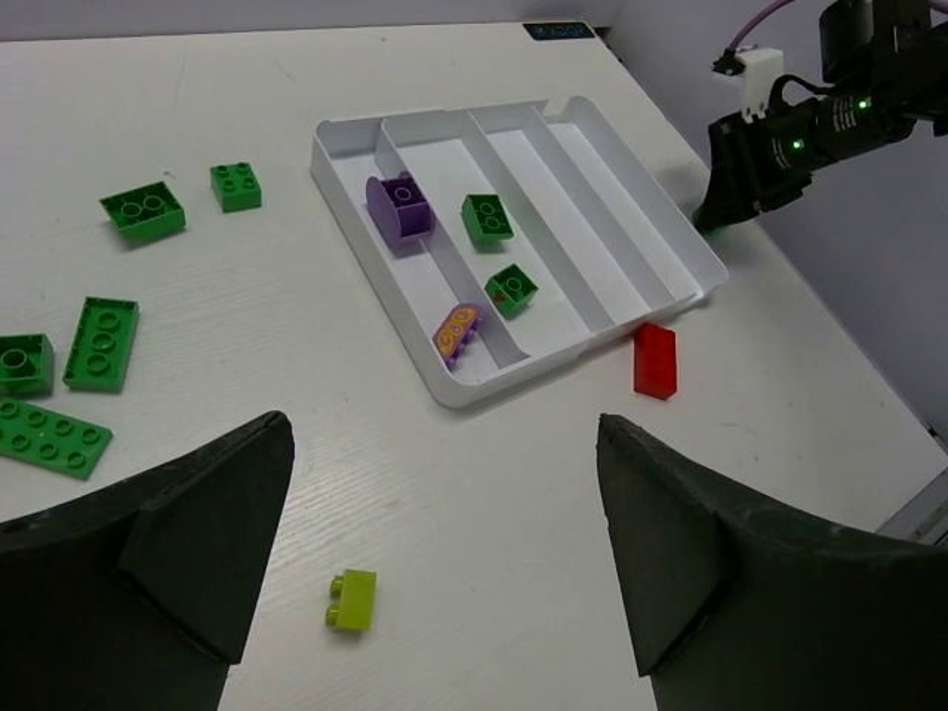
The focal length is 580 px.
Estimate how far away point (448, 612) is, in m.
0.376
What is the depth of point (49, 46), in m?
0.495
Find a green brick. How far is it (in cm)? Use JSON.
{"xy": [99, 354], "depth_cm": 37.6}
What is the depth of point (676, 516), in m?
0.092
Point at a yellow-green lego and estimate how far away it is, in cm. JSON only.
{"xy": [353, 588], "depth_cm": 33.7}
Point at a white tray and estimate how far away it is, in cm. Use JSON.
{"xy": [613, 255], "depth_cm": 57.5}
